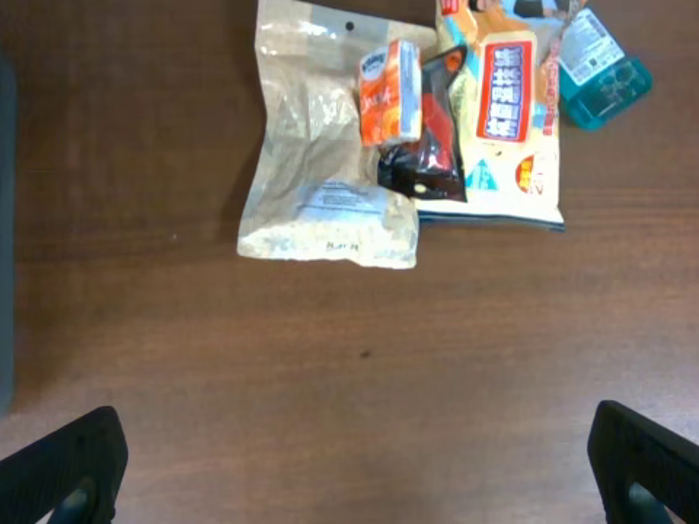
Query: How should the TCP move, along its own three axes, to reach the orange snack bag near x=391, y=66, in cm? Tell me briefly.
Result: Should be 2.3cm right, 4.8cm up and 32.5cm forward.
